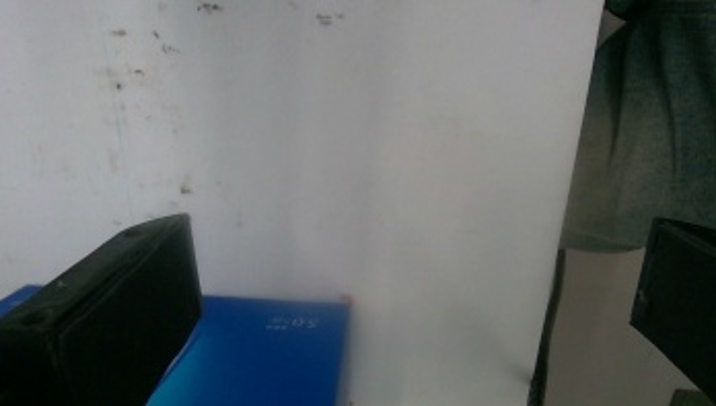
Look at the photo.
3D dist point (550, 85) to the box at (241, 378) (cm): 25.2
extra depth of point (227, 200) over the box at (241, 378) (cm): 5.9
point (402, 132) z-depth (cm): 28.8
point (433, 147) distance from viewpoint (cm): 29.0
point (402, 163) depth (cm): 29.4
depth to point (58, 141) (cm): 30.1
